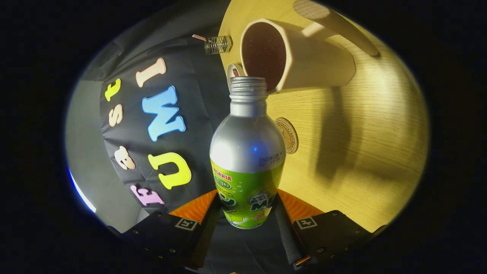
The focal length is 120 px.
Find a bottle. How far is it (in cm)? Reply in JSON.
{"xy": [247, 152], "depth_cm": 7.8}
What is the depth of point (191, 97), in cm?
65.8
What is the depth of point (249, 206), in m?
0.101
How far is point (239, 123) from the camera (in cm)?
8.3
